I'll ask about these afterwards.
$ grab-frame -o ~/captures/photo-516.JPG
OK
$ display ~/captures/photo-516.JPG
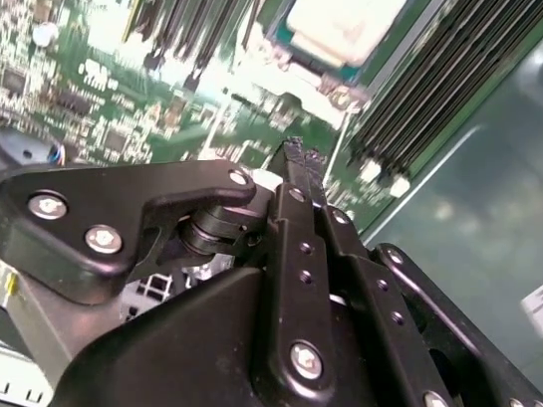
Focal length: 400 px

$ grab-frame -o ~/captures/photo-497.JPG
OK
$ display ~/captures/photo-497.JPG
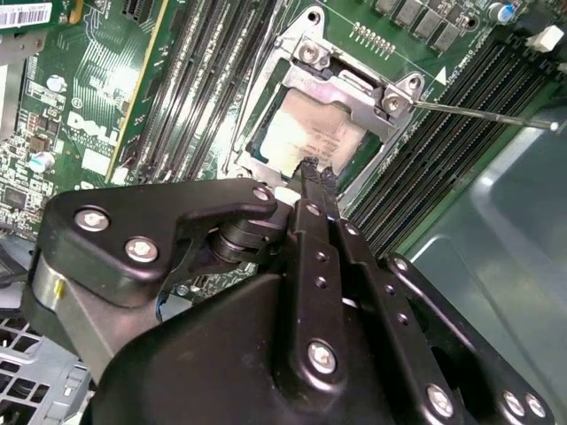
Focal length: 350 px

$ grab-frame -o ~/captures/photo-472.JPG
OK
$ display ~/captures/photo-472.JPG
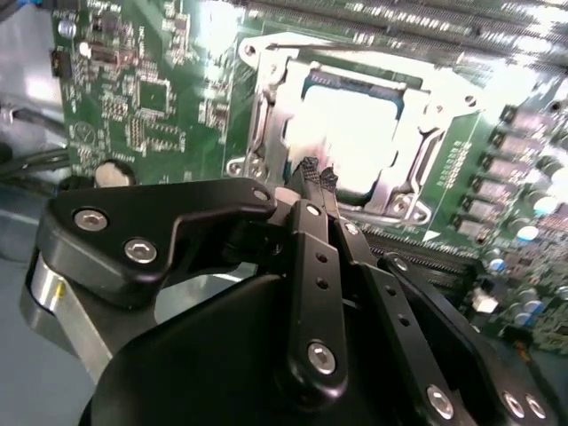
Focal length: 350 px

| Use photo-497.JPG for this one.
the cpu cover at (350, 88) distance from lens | 15.6 cm |
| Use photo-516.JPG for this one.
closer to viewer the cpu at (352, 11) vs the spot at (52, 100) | the cpu at (352, 11) |
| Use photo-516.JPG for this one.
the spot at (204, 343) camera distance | 6.5 cm |
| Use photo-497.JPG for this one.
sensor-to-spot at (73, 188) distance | 19.7 cm |
